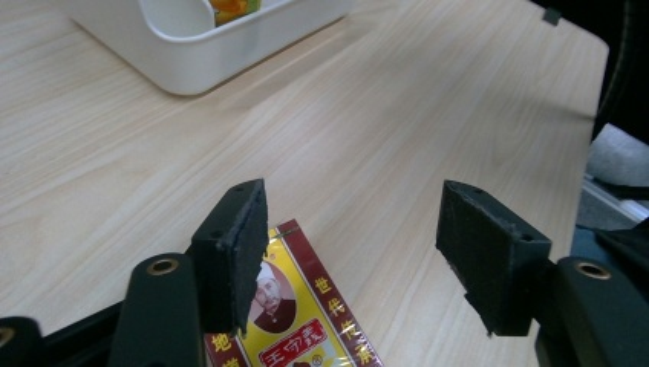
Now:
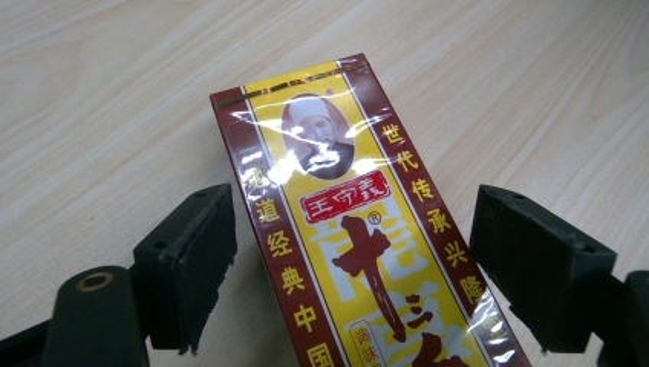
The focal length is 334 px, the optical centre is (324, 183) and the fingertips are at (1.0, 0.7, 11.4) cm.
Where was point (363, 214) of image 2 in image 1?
[308, 358]
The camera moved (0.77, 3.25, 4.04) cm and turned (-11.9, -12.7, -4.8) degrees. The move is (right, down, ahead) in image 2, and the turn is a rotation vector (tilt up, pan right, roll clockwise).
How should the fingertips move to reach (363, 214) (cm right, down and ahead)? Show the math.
Same point in image 1: (308, 358)
Lens distortion: small
Corrected for the turn = (308, 358) rotated by (11.9, 12.7, 4.8) degrees = (370, 279)
Disparity in y = 279 - 214 = 65 px
Pixels from centre = 279 - 183 = 96 px
Depth = (focal length * move down - pixels from centre * move ahead) / disparity = (334 * 3.25 - 96 * 4.04) / 65 = (1085.5 - 387.84) / 65 = 697.66 / 65 = 10.7 cm
Right of the camera = (x - centre x) * depth / focal length = (363 - 324) * 10.7 / 334 = 1.2 cm
Down from the camera = (y - centre y) * depth / focal length = (214 - 183) * 10.7 / 334 = 1.0 cm
From the fingertips = (right, down, depth) - fingertips = (1.2, 1.0, 10.7) - (1.0, 0.7, 11.4) = (0.2, 0.3, -0.7) cm
Between the fingers? yes
